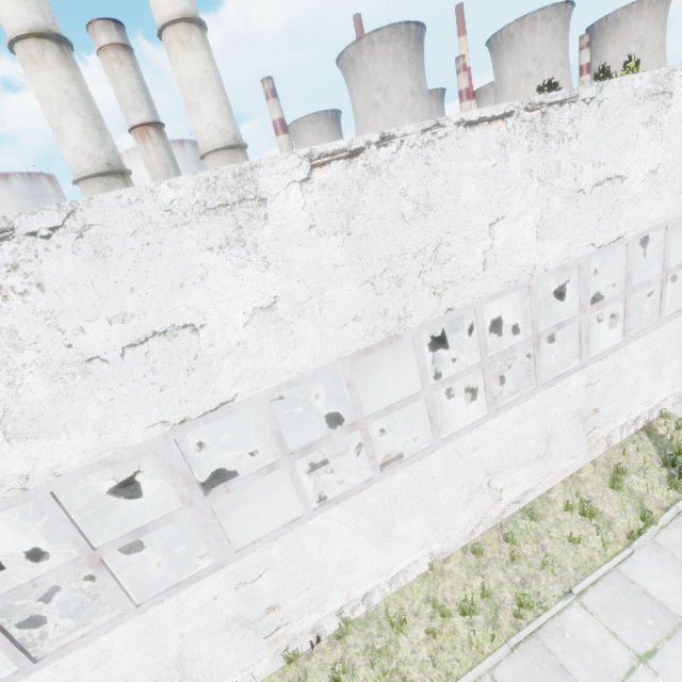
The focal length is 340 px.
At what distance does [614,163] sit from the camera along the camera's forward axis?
6258mm

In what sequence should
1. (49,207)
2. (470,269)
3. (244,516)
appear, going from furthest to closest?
(244,516), (470,269), (49,207)

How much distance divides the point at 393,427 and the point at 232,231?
9.03 m

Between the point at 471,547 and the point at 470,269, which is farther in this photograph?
the point at 471,547

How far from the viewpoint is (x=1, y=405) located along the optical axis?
369cm

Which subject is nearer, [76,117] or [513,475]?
[513,475]

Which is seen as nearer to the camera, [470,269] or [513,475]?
[470,269]

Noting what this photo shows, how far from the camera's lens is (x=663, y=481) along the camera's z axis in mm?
7496

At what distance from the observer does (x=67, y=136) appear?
690 inches

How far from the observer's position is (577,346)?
24.1ft

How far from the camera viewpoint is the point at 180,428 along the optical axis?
14.8ft

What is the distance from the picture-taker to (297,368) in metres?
4.89

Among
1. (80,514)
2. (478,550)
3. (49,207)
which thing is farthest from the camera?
(80,514)

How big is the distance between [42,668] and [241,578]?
2644mm

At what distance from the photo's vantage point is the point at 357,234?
186 inches

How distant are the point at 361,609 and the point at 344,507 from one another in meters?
2.50

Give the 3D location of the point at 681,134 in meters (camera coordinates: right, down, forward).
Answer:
(6.75, -4.09, 6.76)

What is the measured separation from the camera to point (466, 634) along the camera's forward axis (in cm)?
580

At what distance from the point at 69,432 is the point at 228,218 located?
3.12m

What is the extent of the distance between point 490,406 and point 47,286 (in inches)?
275

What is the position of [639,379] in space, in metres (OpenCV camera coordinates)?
(7.34, 0.96, 8.38)

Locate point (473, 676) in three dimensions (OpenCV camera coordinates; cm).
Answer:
(207, 522, 531)

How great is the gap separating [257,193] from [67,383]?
3.09m
